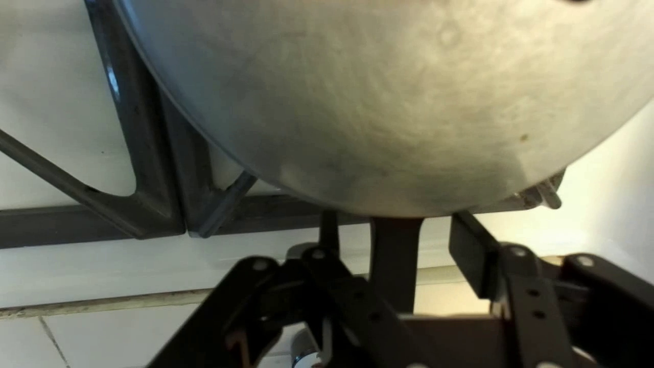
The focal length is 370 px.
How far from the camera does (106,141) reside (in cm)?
19.3

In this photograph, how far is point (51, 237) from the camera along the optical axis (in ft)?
0.684

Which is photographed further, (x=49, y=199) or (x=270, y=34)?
(x=49, y=199)

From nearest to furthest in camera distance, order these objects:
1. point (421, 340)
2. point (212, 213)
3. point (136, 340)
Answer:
point (421, 340)
point (212, 213)
point (136, 340)

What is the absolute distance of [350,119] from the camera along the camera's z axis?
3.84 inches

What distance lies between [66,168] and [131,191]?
1.30 inches

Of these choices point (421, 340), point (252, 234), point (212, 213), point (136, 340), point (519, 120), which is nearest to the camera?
point (421, 340)

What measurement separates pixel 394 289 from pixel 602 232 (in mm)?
193

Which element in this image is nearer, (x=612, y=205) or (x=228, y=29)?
(x=228, y=29)

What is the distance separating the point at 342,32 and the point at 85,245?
20.6 cm

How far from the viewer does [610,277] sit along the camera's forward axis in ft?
0.355

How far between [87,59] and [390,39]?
0.511 feet

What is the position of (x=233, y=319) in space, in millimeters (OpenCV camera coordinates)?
(-24, 33, 93)

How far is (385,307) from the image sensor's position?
0.091 meters

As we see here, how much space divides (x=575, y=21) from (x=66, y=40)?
7.73 inches

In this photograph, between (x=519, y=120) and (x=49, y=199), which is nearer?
(x=519, y=120)

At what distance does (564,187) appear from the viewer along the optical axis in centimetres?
24.0

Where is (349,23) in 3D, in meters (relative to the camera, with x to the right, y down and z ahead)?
(0.004, -0.036, 0.083)

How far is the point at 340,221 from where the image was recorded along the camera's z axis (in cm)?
22.9

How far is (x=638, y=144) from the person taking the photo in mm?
230

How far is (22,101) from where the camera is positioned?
0.588 feet

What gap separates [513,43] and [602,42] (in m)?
0.025

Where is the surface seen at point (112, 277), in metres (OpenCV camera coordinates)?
(-0.132, 0.055, 0.227)
